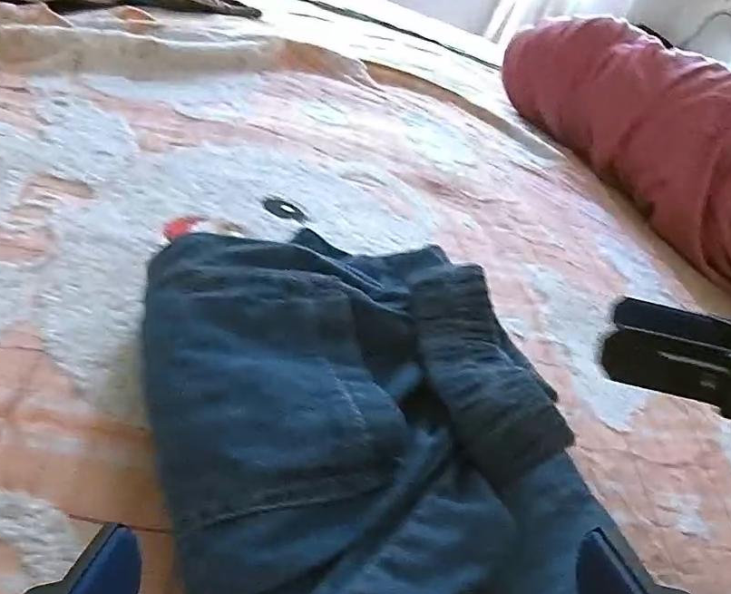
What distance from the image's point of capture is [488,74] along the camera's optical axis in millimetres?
1156

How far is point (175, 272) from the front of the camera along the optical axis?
8.47 inches

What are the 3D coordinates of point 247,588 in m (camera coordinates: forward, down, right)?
(0.128, 0.075, -0.031)

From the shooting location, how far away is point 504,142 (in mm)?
726

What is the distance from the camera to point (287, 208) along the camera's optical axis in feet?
1.260

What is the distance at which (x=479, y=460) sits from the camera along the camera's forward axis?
0.570ft

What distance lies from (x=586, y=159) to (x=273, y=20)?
22.88 inches

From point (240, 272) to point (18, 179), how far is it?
213 mm

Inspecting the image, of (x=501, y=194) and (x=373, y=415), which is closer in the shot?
(x=373, y=415)

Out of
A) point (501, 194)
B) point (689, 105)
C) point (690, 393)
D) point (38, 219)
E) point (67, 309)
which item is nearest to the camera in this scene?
point (690, 393)

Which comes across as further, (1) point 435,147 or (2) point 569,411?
(1) point 435,147

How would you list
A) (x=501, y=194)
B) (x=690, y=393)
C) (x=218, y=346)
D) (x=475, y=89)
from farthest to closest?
(x=475, y=89), (x=501, y=194), (x=218, y=346), (x=690, y=393)

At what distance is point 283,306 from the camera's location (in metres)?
0.209

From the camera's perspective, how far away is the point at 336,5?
1.198 meters

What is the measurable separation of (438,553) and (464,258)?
312 mm

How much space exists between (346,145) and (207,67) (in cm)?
18.9

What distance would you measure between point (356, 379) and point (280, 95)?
458 millimetres

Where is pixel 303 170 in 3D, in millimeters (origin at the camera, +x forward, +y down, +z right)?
(439, -102, -49)

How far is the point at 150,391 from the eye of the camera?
18.3cm

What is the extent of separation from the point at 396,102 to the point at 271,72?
167 millimetres

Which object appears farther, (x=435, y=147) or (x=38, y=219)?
(x=435, y=147)

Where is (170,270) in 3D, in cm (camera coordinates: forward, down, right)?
(21.8, -1.2, -7.9)

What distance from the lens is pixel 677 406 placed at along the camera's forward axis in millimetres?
365
